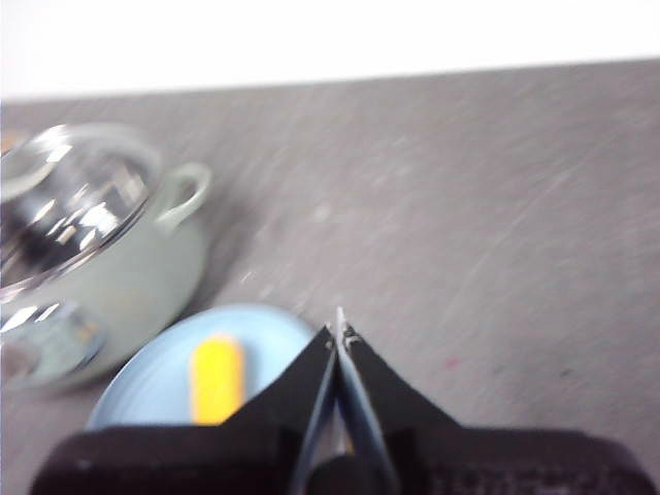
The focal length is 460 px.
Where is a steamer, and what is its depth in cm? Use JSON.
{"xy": [113, 258], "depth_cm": 36.9}
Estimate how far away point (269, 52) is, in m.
0.776
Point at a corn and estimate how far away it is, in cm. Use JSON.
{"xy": [218, 376], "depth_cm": 37.6}
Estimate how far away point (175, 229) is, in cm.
41.9
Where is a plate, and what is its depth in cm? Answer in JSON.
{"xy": [144, 387], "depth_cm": 41.3}
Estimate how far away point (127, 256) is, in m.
0.378
